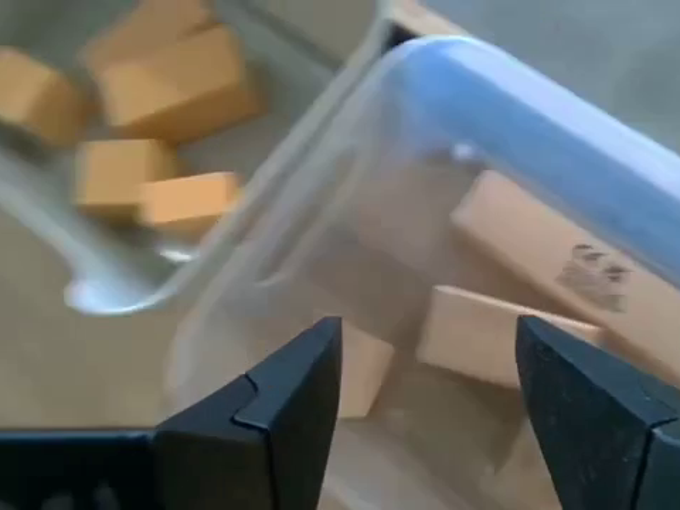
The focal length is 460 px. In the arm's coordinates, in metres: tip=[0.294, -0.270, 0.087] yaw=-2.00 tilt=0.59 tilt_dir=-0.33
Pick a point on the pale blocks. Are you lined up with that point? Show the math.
Pale blocks: at (473, 340)
Spot straight below the gripper: (429, 345)
Gap right in the image: about 0.016 m
Gap up in the image: about 0.002 m
Image right, in the arm's axes = (cos(yaw), sin(yaw)) = (cos(-2.00), sin(-2.00)) = (-0.416, -0.909)
Image up, in the arm's axes = (-sin(yaw), cos(yaw)) = (0.909, -0.416)
Move = gap right * image right + gap up * image up = 0.016 * (-0.416, -0.909) + 0.002 * (0.909, -0.416) = (-0.005, -0.015) m
Goal = tip + move = (0.294, -0.270) + (-0.005, -0.015) = (0.289, -0.285) m
Distance to move = sqrt((-0.005)^2 + (-0.015)^2) = 0.016 m
Lined up (within 0.02 m)? 0.016 < 0.02, so yes
